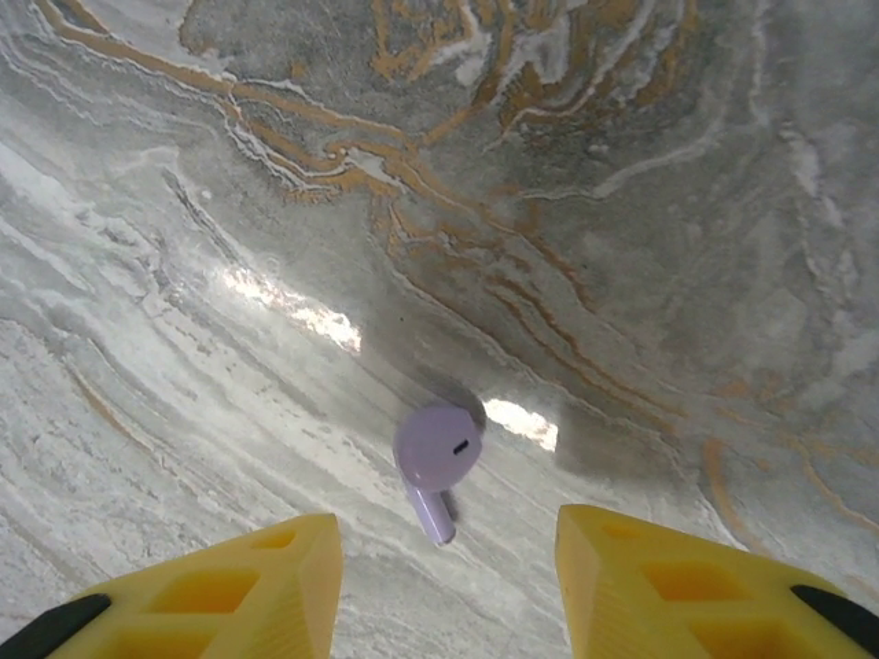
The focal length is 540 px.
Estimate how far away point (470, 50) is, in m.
0.081
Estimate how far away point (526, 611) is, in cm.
12.1
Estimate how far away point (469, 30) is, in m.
0.080
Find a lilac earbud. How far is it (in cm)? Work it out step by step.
Location: (437, 445)
Edges: (396, 459), (460, 479)
Size in the image = √((460 - 396)² + (479 - 459)²) = 67 px
Real size ≈ 1.3 cm
Depth = focal length × real size / size in the image = 540 × 1.3 / 67 = 10.5 cm
